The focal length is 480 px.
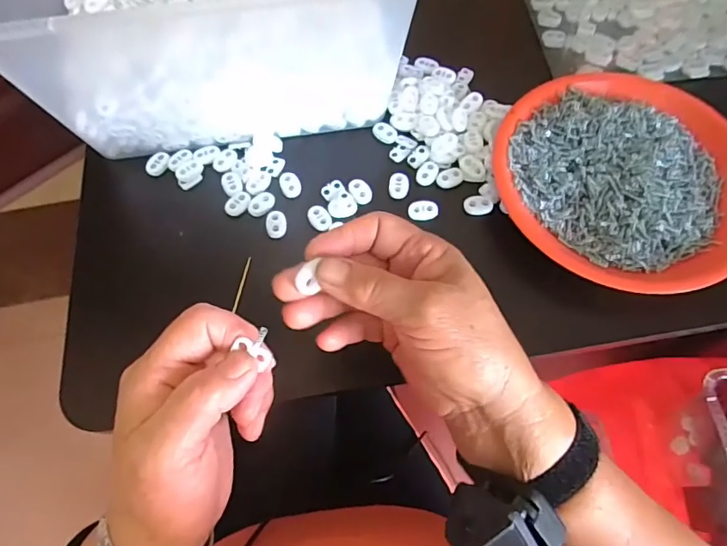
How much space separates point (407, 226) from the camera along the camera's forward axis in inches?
10.16

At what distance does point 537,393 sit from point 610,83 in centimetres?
29.8

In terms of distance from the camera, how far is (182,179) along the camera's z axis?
0.390 meters

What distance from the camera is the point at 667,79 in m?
0.425

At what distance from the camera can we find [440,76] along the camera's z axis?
42.4 cm

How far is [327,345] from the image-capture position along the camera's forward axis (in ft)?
0.872

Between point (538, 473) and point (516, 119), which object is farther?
point (516, 119)

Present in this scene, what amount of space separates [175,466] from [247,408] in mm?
48

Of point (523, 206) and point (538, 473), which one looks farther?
point (523, 206)

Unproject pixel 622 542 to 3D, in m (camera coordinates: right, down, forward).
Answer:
(0.129, 0.133, 0.238)

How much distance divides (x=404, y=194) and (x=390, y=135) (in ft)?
0.193

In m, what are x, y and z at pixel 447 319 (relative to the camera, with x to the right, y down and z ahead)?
(0.039, 0.022, 0.223)

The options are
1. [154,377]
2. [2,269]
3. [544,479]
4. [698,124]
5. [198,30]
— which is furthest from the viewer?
[2,269]

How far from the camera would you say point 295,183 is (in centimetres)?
38.6

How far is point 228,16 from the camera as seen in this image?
34.3cm

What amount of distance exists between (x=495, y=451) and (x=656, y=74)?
375mm

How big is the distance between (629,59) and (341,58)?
0.264 m

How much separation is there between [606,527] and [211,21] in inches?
15.48

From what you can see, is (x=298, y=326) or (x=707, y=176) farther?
(x=707, y=176)

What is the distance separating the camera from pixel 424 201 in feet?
1.238

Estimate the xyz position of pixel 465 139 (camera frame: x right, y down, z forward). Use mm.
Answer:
(83, -110, 389)

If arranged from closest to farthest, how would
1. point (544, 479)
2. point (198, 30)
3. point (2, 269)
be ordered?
point (544, 479), point (198, 30), point (2, 269)

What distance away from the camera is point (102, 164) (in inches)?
15.73
